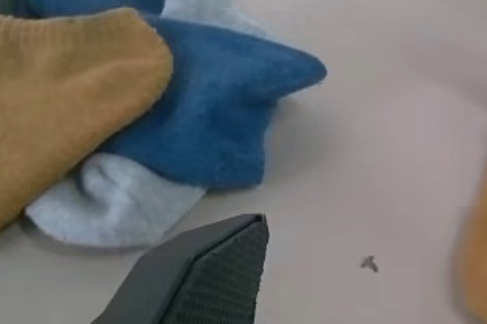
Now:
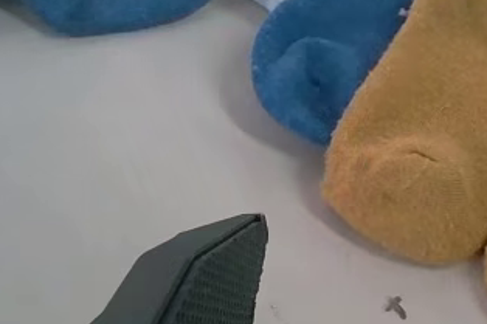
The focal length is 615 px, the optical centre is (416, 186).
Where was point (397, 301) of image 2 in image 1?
[371, 259]
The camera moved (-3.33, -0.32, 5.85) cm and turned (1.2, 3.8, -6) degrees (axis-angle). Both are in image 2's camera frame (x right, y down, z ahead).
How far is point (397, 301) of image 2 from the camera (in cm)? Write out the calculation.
Same point in image 1: (371, 259)
Lens distortion: small
With the camera's turn undone = (371, 259) rotated by (-1.2, -3.8, 6) degrees = (321, 265)
Parallax in x = 321 - 397 = -76 px
Pixels from centre = 321 - 416 = -95 px
Depth = (focal length × move right - pixels from centre × move ahead) / parallax = (615 × (-3.33) - (-95) × 5.85) / (-76) = (-2047.95 - (-555.75)) / (-76) = -1492.2 / (-76) = 19.6 cm
